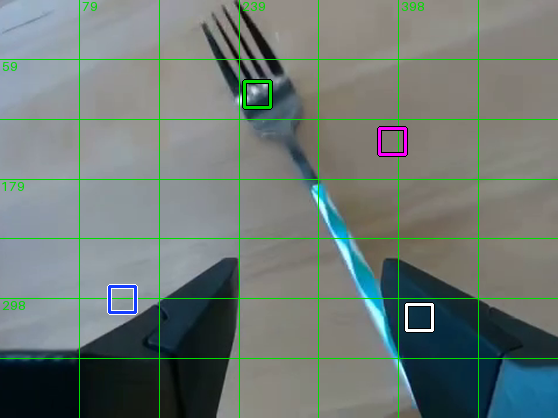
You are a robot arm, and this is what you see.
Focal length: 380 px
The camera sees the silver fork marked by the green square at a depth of 161 mm.
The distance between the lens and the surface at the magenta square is 154 mm.
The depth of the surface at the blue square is 181 mm.
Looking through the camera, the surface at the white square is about 83 mm away.
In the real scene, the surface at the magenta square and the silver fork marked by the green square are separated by 60 mm, point to point.
